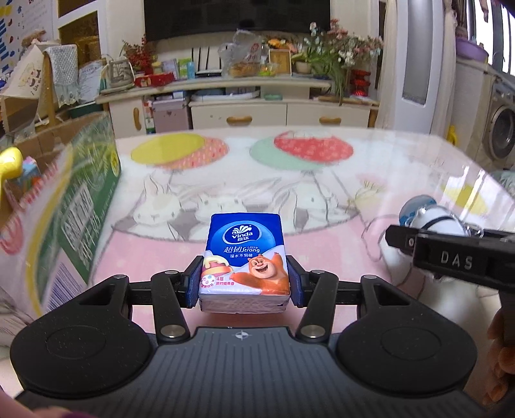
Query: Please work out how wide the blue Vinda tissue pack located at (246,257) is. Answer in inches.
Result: Just about 1.8in.
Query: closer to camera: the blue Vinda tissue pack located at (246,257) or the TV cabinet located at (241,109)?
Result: The blue Vinda tissue pack, by the look of it.
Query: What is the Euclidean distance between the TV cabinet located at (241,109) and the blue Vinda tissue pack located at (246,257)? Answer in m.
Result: 1.108m or so.
